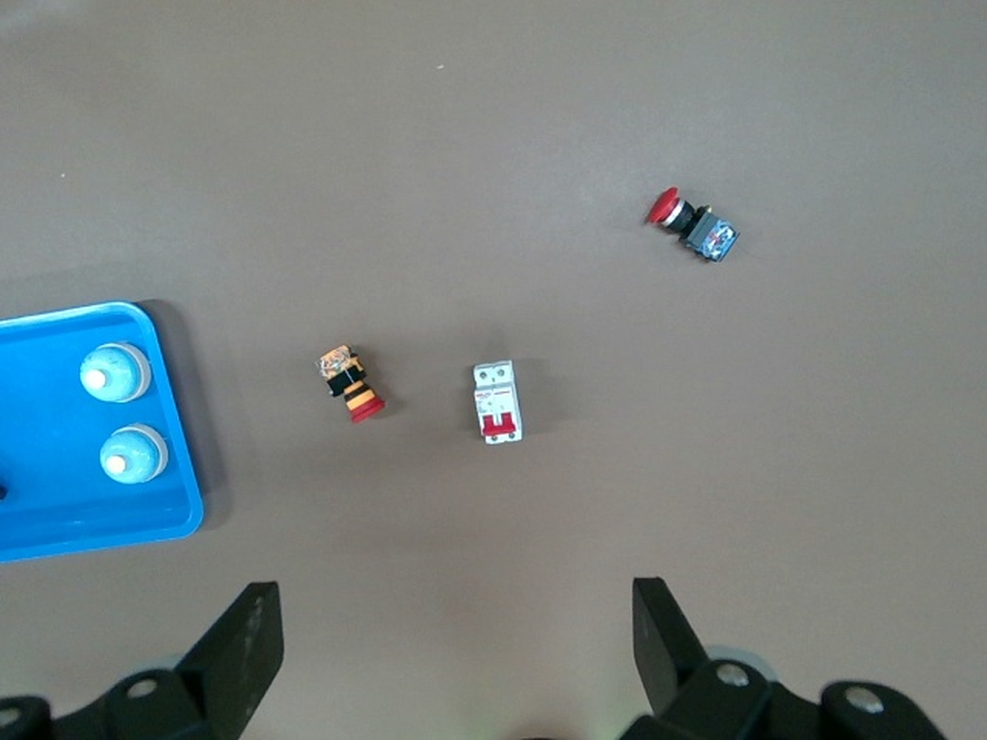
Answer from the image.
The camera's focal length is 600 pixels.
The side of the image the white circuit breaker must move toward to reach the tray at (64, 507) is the left.
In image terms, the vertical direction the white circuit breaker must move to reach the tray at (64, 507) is down.
